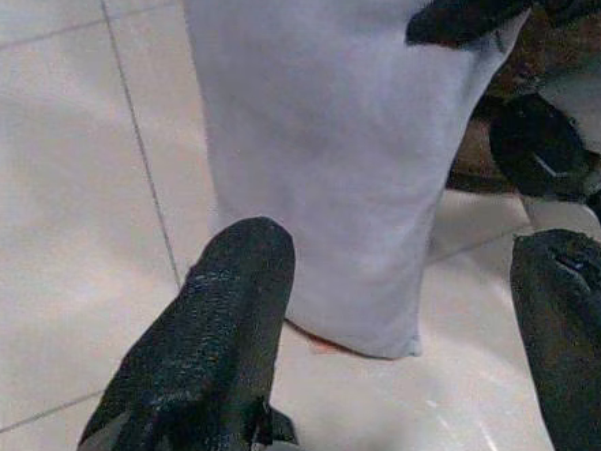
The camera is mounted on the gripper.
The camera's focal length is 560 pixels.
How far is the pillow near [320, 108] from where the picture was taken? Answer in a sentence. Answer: The pillow near [320, 108] is at a depth of 40.1 cm.
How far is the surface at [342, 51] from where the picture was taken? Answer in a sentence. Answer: The surface at [342, 51] is at a depth of 36.7 cm.
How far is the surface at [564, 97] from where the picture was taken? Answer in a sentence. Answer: The surface at [564, 97] is at a depth of 37.9 cm.
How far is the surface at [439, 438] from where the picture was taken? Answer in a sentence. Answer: The surface at [439, 438] is at a depth of 57.9 cm.
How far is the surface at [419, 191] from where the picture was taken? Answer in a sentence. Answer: The surface at [419, 191] is at a depth of 40.9 cm.
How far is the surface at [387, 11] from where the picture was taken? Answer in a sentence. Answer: The surface at [387, 11] is at a depth of 33.7 cm.
